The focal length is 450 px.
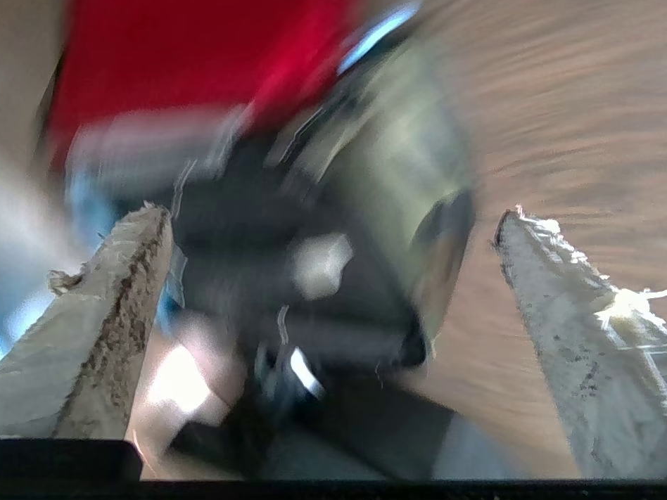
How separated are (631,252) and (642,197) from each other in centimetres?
5.4

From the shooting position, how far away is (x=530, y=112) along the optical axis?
13.26 inches

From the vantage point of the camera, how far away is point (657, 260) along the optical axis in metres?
0.377

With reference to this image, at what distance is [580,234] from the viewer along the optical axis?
15.30 inches

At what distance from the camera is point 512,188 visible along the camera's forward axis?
1.260 feet

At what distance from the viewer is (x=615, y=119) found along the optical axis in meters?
0.319

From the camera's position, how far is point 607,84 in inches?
12.05

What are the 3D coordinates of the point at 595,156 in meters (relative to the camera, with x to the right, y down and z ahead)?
(0.186, -0.067, 0.341)

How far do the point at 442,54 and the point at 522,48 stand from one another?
2.03 inches

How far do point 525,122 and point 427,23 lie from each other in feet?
0.329

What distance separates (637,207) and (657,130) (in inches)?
2.49

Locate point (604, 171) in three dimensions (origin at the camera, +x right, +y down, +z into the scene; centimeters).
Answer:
(19.5, -5.7, 34.6)

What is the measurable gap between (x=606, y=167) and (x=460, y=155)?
0.336ft

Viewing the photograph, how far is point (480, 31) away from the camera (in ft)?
1.025

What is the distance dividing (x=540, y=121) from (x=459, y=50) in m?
0.077

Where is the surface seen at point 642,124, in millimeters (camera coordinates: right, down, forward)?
(201, -82, 315)

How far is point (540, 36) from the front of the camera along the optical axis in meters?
0.302

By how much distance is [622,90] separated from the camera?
1.001 feet
